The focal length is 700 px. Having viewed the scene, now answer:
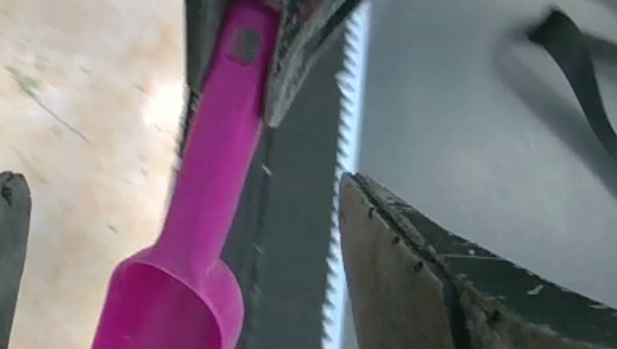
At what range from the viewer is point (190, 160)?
0.25m

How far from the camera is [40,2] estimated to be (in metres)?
0.46

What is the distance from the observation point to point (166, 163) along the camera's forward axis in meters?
0.48

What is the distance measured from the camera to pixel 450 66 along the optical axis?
59.0cm

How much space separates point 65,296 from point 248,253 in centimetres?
12.8

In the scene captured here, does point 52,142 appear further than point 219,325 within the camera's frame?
Yes

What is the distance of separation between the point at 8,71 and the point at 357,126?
0.855 feet

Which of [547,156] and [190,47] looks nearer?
[190,47]

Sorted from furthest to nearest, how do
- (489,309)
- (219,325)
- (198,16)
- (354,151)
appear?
(354,151)
(219,325)
(198,16)
(489,309)

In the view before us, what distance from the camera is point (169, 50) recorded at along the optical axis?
0.49 m

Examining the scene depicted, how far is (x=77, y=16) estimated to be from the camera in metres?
0.47

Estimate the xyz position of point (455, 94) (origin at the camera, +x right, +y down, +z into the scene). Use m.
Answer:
(0.116, -0.066, 0.587)

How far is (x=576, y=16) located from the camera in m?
0.65

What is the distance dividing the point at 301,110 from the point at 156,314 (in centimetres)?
26.9

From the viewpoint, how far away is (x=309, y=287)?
0.51 meters

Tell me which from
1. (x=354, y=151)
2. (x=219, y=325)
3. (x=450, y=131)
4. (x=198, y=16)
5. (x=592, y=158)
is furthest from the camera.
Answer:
(x=592, y=158)

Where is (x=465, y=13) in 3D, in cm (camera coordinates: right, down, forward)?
(13.0, -13.6, 60.6)

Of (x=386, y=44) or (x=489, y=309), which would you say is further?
(x=386, y=44)

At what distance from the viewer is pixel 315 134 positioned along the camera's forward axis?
0.53 m

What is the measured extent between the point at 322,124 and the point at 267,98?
29.4cm

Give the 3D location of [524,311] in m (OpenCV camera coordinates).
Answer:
(0.023, 0.015, 0.084)

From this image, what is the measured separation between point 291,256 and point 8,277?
15.05 inches

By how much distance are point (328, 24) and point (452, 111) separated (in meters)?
0.35
